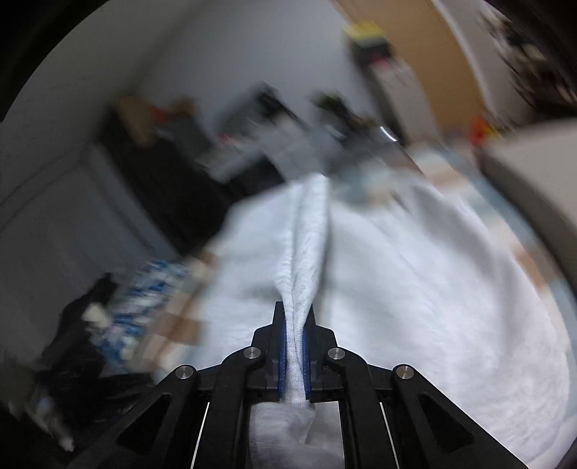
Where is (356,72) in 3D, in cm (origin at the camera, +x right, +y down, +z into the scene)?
(52.9, -149.2, 136.9)

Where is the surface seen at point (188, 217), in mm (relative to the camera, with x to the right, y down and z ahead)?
(-1099, -349, 2134)

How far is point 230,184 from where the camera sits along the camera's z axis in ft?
6.480

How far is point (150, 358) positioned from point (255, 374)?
388 mm

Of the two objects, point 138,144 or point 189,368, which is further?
point 138,144

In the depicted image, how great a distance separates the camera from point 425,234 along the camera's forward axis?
0.206 meters

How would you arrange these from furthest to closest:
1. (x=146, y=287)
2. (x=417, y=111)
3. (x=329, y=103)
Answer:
(x=329, y=103) → (x=417, y=111) → (x=146, y=287)

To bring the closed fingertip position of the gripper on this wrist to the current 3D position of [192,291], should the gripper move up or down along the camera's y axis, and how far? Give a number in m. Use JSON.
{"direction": "down", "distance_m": 0.053}

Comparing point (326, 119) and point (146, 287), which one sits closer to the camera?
point (146, 287)

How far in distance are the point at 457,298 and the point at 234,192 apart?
6.780 feet

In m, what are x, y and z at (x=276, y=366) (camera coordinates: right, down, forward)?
(-0.006, 0.042, 0.073)

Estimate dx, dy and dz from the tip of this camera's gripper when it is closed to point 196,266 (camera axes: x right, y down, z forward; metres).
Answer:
(-0.256, 0.004, 0.416)

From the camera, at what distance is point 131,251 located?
7.956 ft

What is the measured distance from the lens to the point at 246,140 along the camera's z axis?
1.565m

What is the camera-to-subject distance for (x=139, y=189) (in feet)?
6.642

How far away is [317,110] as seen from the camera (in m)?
1.653

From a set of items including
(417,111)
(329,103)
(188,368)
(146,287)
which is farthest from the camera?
(329,103)

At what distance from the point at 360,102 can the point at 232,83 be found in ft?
3.859

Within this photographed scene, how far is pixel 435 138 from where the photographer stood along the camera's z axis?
121.9cm

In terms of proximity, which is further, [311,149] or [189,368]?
[311,149]

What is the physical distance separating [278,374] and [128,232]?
10.508ft

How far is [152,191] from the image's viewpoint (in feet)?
6.588

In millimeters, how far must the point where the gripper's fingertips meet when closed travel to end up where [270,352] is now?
50

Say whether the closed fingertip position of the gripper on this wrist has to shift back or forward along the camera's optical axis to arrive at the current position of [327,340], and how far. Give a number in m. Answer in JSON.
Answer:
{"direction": "back", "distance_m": 0.040}

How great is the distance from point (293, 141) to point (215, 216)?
3.437 ft

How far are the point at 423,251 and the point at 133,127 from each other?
8.367ft

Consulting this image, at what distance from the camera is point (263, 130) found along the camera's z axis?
59.21 inches
